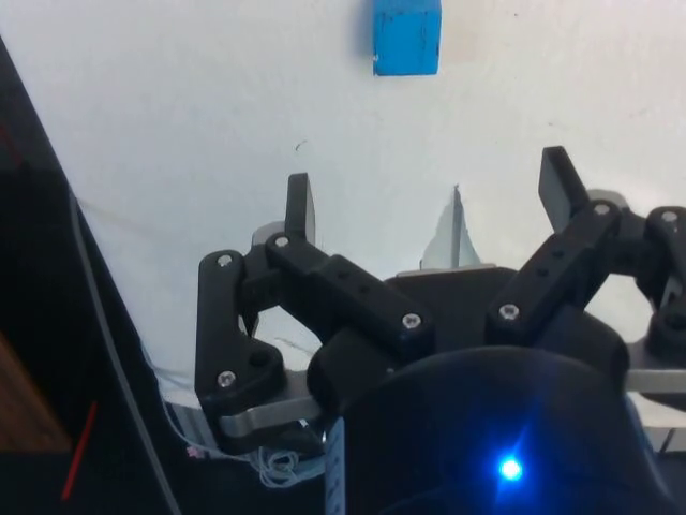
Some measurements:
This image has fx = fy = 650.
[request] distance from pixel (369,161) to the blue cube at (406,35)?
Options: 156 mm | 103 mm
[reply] 156 mm
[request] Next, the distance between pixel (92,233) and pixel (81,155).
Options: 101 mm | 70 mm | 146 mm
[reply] 101 mm
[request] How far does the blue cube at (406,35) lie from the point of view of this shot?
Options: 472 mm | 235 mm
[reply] 472 mm
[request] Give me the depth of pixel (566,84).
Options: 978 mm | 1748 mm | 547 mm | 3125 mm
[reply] 547 mm
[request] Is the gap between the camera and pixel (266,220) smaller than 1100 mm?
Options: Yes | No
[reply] Yes
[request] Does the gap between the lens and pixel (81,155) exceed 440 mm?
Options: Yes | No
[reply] Yes
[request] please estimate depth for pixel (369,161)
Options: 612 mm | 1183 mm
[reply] 612 mm
